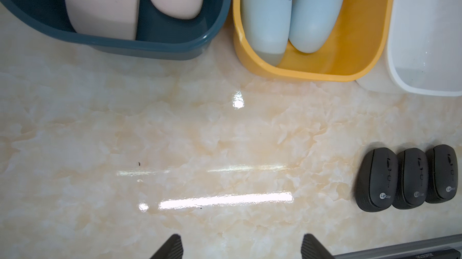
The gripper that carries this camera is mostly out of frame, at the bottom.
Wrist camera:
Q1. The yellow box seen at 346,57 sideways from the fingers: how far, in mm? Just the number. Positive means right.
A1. +130

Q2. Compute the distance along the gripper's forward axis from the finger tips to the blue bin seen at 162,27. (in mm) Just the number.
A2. 161

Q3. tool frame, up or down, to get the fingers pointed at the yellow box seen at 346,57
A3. up

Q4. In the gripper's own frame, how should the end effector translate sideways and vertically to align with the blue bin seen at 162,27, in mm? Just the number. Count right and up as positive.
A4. -88, +114

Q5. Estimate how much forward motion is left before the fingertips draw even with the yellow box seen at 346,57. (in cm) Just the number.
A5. 17.9

